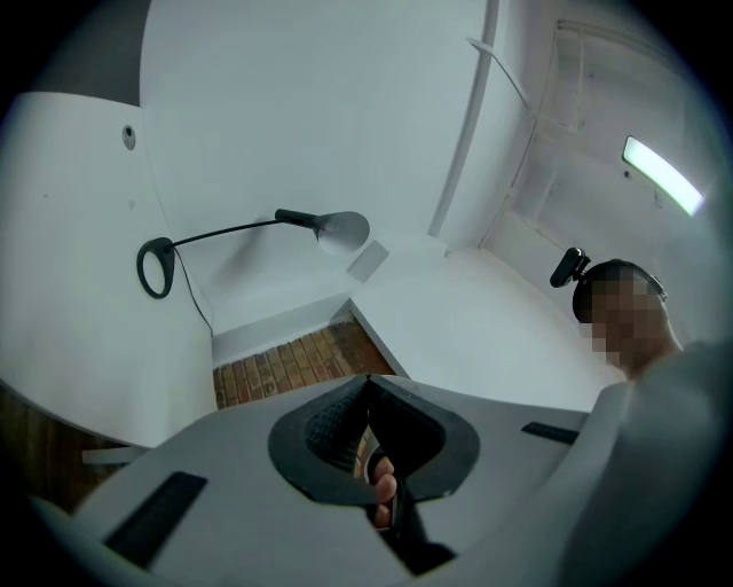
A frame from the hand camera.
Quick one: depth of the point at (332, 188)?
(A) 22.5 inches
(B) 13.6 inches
A
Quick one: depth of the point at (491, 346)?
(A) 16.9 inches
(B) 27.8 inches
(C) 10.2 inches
B
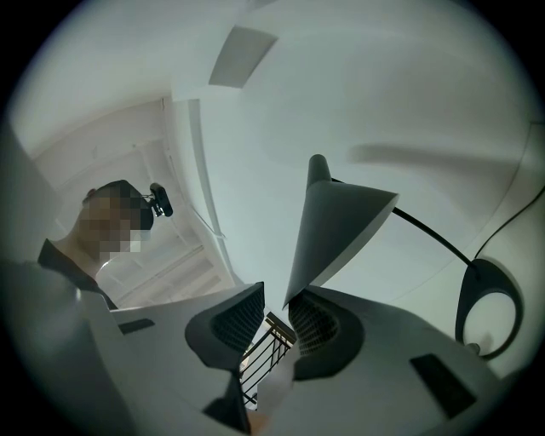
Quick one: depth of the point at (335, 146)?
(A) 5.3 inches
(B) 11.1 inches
B
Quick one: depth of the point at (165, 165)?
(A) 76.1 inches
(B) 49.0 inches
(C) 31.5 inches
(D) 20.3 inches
B
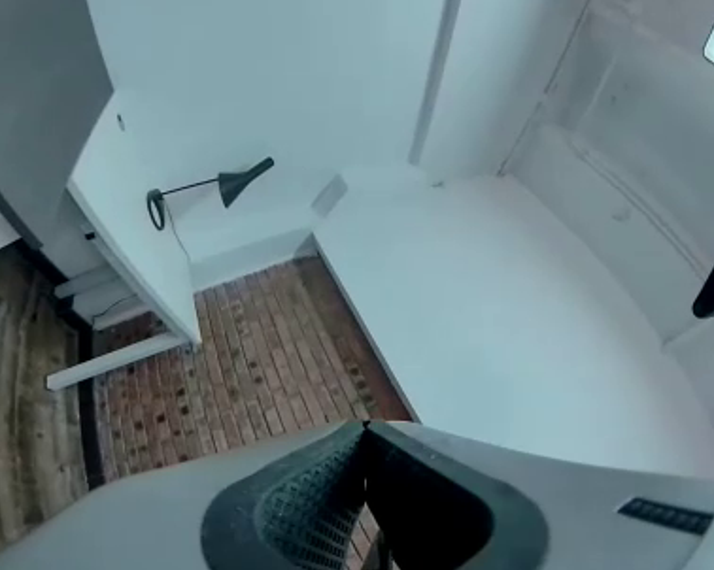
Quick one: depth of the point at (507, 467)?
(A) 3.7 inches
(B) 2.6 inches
B
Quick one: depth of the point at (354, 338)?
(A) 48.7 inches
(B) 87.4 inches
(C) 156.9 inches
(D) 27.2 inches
A
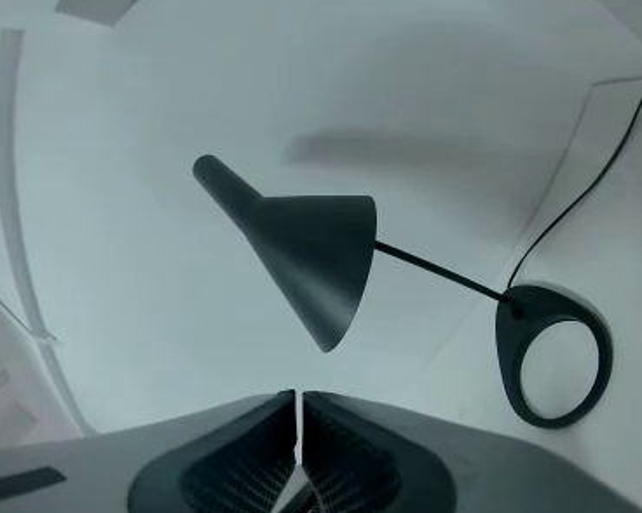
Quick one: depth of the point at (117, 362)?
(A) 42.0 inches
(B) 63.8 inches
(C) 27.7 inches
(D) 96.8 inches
C
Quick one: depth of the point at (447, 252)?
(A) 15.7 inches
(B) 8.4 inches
A
